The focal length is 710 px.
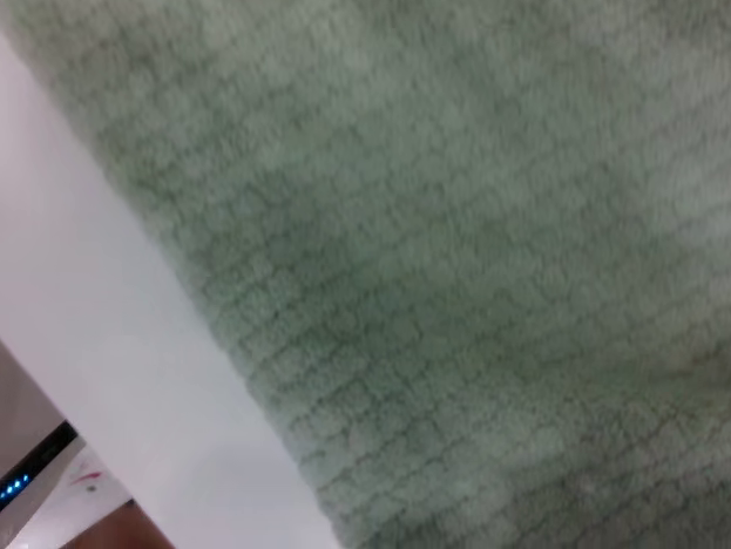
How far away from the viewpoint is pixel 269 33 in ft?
0.605

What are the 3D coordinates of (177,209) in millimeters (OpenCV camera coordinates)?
(-52, -18, 197)

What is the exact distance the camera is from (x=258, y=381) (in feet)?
0.682

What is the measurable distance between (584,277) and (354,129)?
7.4cm

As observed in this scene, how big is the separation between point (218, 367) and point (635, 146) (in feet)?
0.428

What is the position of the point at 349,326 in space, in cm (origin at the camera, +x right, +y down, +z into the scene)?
(-0.5, 1.5, 20.1)

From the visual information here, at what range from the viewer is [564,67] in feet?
0.591

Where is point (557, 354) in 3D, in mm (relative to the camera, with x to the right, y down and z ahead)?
(54, 22, 199)

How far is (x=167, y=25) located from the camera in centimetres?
18.6

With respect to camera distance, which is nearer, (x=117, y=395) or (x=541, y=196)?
(x=541, y=196)

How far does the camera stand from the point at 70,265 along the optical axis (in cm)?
20.6

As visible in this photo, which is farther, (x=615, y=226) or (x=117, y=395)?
(x=117, y=395)

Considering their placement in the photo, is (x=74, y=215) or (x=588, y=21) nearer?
(x=588, y=21)

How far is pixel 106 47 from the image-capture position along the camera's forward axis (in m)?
0.189

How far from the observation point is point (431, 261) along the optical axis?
0.639 feet

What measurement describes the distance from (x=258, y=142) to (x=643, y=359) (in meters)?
0.121

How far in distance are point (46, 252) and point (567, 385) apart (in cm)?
15.2

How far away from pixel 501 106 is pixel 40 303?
14.2 centimetres

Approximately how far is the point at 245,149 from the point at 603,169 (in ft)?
0.311

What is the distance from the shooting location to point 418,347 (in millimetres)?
201

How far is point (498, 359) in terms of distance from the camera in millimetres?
200
